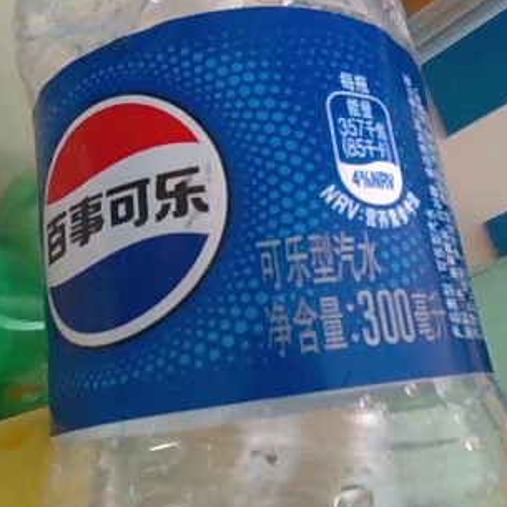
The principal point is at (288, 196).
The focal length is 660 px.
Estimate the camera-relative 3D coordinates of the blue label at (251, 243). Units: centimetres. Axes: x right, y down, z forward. (-0.4, 0.5, 7.1)
